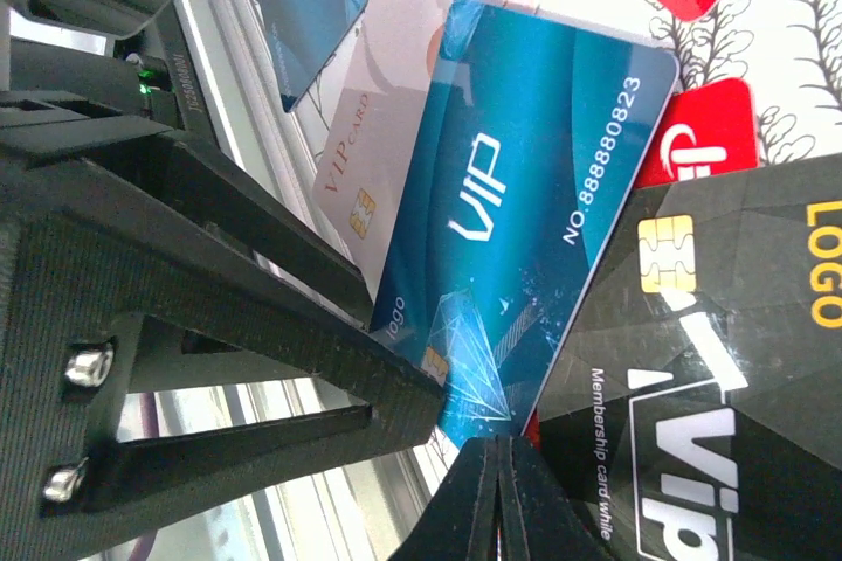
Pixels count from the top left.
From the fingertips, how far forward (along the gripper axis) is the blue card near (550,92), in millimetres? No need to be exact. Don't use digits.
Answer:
nineteen millimetres
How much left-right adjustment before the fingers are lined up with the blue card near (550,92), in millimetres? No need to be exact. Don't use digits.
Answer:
right seven millimetres
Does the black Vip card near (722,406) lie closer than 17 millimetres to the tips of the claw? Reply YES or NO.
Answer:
NO
